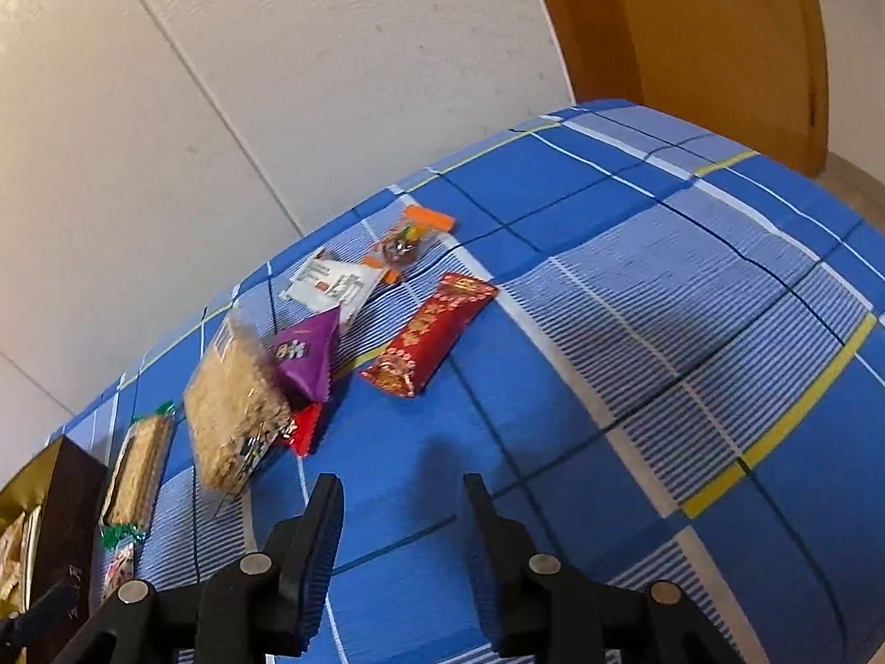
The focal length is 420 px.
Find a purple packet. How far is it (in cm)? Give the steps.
Location: (307, 356)
Edges: (295, 410), (308, 318)
Apparent size = sqrt((308 - 295)^2 + (410 - 318)^2) = 93 px
Actual size ≈ 5.1 cm
Depth = focal length * actual size / apparent size = 420 * 5.1 / 93 = 23.0 cm
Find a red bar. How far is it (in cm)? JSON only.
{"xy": [432, 336], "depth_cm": 20.3}
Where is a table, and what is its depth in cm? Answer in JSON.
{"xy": [746, 410], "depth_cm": 12.4}
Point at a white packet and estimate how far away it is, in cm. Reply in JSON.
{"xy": [331, 285], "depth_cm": 27.5}
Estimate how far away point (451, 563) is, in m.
0.145
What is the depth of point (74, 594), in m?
0.197
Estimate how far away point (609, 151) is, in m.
0.262
